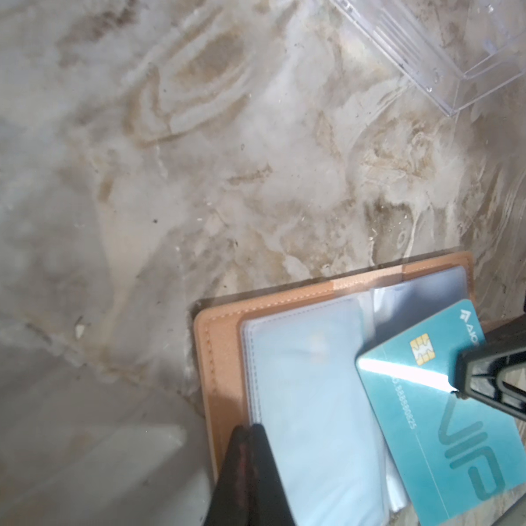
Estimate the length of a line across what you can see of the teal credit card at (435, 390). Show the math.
True size ~ 8.4 cm
Edges: (410, 328), (481, 502)
Size in the image = sqrt((481 - 410)**2 + (502 - 328)**2) = 188 px
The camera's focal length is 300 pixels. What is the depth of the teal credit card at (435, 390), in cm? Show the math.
Distance from the camera = focal length * true size / size in the image = 300 * 8.4 / 188 = 13.4 cm
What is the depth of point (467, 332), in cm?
12.6
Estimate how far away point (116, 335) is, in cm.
8.5
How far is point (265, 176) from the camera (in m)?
0.107
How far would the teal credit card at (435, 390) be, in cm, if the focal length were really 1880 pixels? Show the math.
Distance from the camera = focal length * true size / size in the image = 1880 * 8.4 / 188 = 84.0 cm
